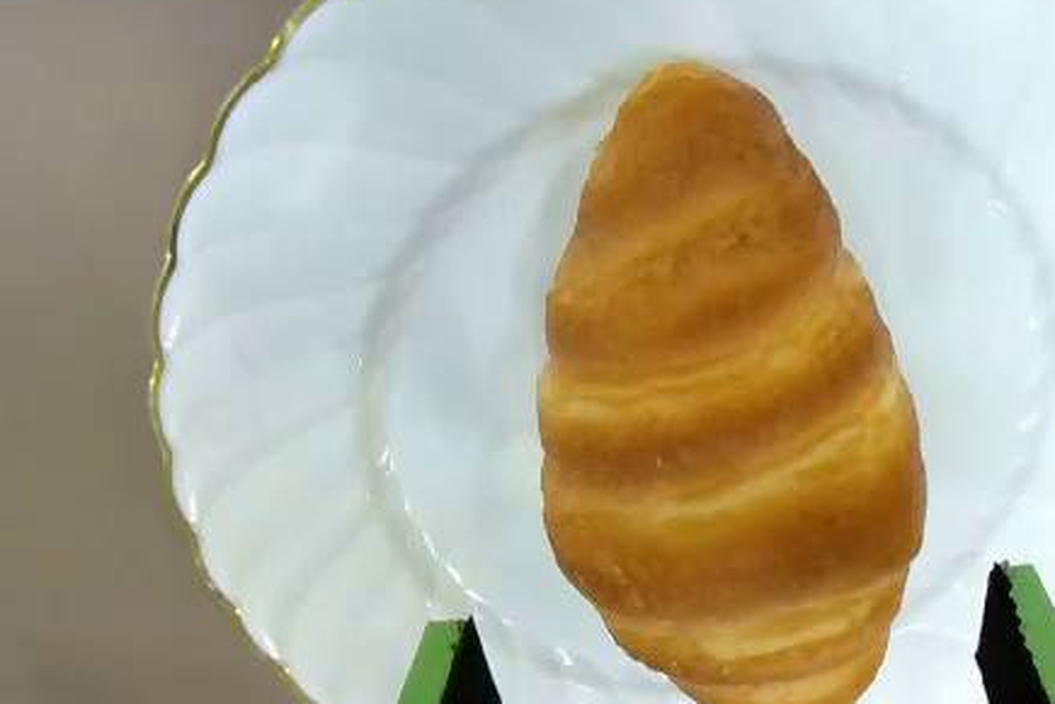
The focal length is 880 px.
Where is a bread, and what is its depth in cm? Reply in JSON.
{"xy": [731, 404], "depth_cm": 13.4}
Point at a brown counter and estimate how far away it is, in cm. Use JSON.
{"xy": [27, 15], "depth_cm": 12.4}
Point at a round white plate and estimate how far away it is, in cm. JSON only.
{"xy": [345, 258], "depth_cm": 14.5}
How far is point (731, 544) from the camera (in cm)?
13.6
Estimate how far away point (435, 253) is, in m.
0.148
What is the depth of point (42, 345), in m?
0.154
